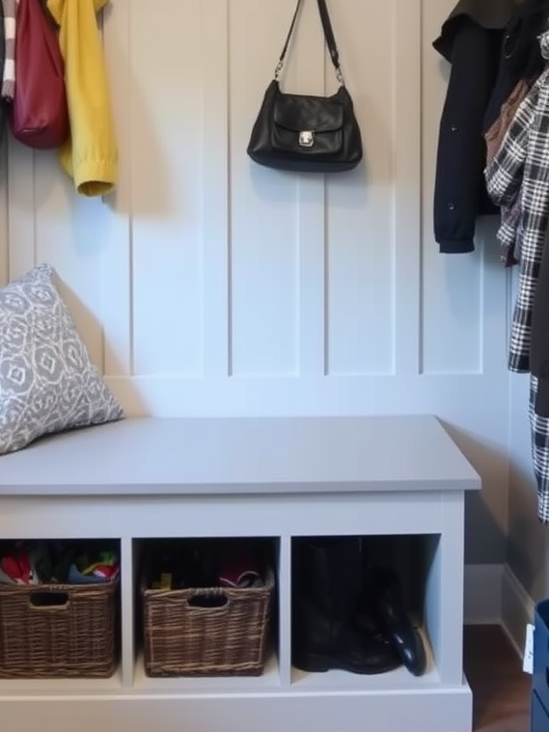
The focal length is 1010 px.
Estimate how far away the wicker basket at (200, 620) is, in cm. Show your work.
Edge pixels: (142, 626), (271, 626)
Physical size ~ 29.4 cm
Apparent size = 271 - 142 = 129 px
Distance from the camera = focal length * physical size / apparent size = 1010 * 29.4 / 129 = 230.2 cm
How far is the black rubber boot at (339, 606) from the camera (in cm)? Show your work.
Edge pixels: (348, 536), (348, 672)
Physical size ~ 31.8 cm
Apparent size = 672 - 536 = 136 px
Distance from the camera = focal length * physical size / apparent size = 1010 * 31.8 / 136 = 236.2 cm
